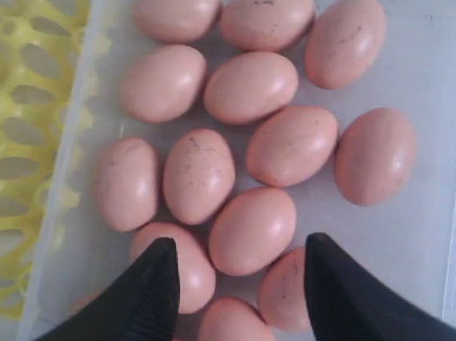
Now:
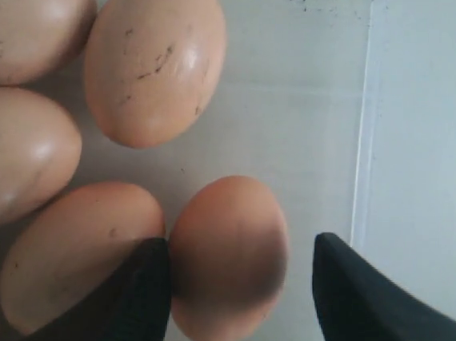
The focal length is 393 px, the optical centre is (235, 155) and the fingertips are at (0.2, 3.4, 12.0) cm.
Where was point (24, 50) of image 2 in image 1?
[281, 32]
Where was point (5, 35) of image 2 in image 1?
[277, 22]
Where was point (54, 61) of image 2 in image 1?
[292, 40]
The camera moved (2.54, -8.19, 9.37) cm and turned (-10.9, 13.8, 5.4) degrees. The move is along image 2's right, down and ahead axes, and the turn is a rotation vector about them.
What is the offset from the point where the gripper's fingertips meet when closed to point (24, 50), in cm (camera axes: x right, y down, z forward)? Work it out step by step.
Same point in image 1: (281, 32)
Lens distortion: small
With the camera's turn undone = (281, 32) rotated by (10.9, -13.8, -5.4) degrees = (169, -57)
Parallax in x = 169 - 24 = 145 px
Pixels from centre = 169 - 235 = -66 px
Depth = (focal length × move right - pixels from centre × move ahead) / parallax = (393 × 2.54 - (-66) × 9.37) / 145 = (998.22 - (-618.42)) / 145 = 1616.64 / 145 = 11.1 cm
Right of the camera = (x - centre x) × depth / focal length = (24 - 235) × 11.1 / 393 = -6.0 cm
Down from the camera = (y - centre y) × depth / focal length = (50 - 155) × 11.1 / 393 = -3.0 cm
Offset = (right, down, depth) - fingertips = (-6.0, -3.0, 11.1) - (0.2, 3.4, 12.0) = (-6.2, -6.4, -0.9) cm
Between the fingers? no
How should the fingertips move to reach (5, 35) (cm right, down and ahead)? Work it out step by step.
Same point in image 1: (277, 22)
Lens distortion: small
With the camera's turn undone = (277, 22) rotated by (10.9, -13.8, -5.4) degrees = (163, -69)
Parallax in x = 163 - 5 = 158 px
Pixels from centre = 163 - 235 = -72 px
Depth = (focal length × move right - pixels from centre × move ahead) / parallax = (393 × 2.54 - (-72) × 9.37) / 158 = (998.22 - (-674.64)) / 158 = 1672.86 / 158 = 10.6 cm
Right of the camera = (x - centre x) × depth / focal length = (5 - 235) × 10.6 / 393 = -6.2 cm
Down from the camera = (y - centre y) × depth / focal length = (35 - 155) × 10.6 / 393 = -3.2 cm
Offset = (right, down, depth) - fingertips = (-6.2, -3.2, 10.6) - (0.2, 3.4, 12.0) = (-6.4, -6.6, -1.4) cm
Between the fingers? no
